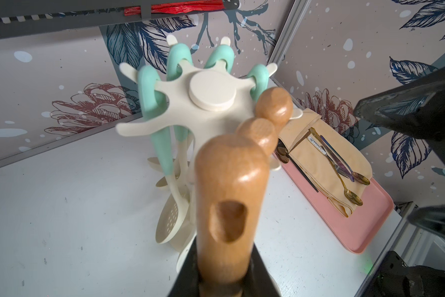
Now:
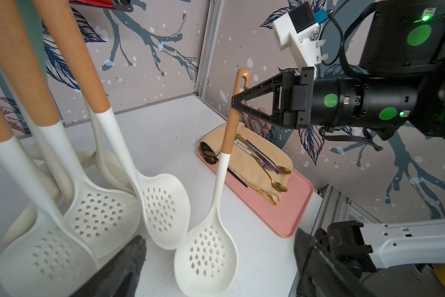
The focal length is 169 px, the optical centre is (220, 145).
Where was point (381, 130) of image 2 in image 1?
moved
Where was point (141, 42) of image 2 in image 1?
[226, 21]
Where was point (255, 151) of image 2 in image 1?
[330, 151]
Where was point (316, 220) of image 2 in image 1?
[390, 241]
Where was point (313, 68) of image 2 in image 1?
moved
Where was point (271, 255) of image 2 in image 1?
[335, 265]
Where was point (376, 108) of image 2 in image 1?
out of view
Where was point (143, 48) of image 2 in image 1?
[227, 27]
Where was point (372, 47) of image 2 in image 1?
moved
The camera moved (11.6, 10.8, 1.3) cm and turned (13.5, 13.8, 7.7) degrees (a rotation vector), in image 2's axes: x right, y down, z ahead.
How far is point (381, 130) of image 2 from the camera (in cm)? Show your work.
Same point in image 1: it moved, so can't triangulate
Depth ≈ 19.8 cm
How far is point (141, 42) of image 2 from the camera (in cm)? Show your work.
Same point in image 1: (226, 21)
Lens distortion: small, but non-square pixels can throw off triangulation
Depth ≈ 60.1 cm
